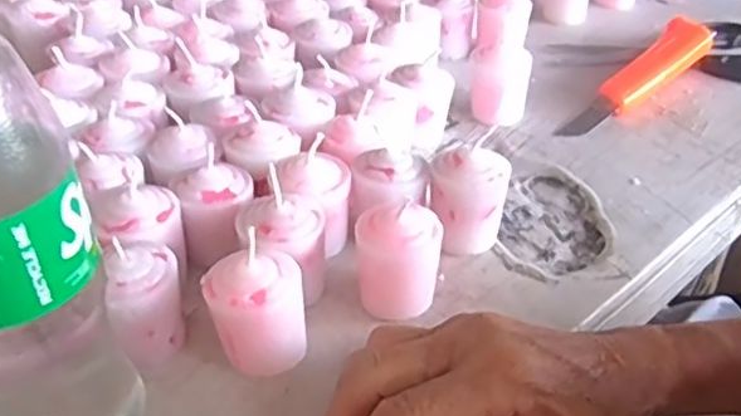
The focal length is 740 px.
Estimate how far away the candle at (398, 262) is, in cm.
33.3
